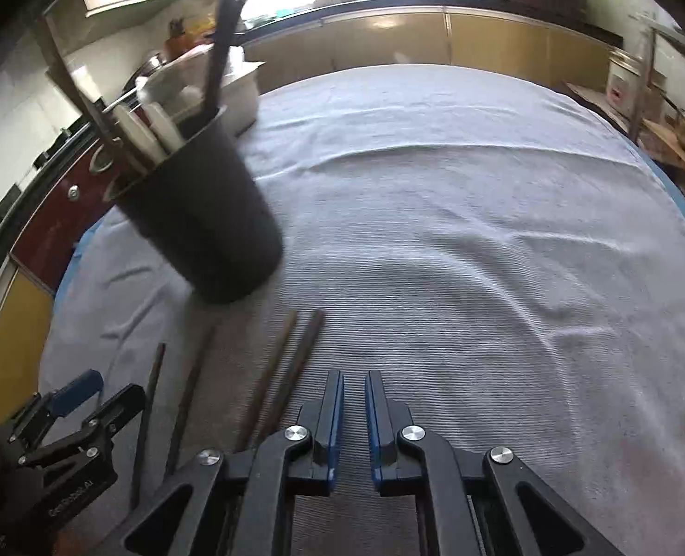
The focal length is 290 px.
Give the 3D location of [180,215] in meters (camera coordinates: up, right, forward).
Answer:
(0.031, -0.077, 0.118)

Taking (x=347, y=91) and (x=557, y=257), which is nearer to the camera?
(x=557, y=257)

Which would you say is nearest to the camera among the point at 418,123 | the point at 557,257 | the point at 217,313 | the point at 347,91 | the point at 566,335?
the point at 566,335

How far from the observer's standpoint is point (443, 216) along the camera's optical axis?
0.175m

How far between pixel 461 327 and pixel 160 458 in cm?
19.1

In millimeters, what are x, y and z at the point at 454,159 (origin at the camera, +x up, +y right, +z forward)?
(100, 91, 209)

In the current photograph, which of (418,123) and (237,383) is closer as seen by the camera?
(237,383)

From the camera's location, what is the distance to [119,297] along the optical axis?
0.719ft

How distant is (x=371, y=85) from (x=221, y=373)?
1.422 ft

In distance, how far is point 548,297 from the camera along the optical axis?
0.126 m

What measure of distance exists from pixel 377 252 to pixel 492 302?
7.3 cm

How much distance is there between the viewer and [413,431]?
0.074m

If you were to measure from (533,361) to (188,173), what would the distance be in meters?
0.182

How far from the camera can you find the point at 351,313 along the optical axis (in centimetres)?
15.0

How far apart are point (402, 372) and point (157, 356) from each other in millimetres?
165

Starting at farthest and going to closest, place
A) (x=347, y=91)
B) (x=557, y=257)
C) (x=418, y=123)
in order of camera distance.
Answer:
(x=347, y=91) > (x=418, y=123) > (x=557, y=257)

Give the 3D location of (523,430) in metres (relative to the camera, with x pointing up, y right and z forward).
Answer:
(-0.066, 0.080, 0.094)

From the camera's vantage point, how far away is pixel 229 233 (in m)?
0.143

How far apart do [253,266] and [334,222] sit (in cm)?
6.3

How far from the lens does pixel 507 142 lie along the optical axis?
21.4cm

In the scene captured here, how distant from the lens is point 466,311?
13.5cm

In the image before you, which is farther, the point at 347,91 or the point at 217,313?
the point at 347,91

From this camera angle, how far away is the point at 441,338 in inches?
5.12
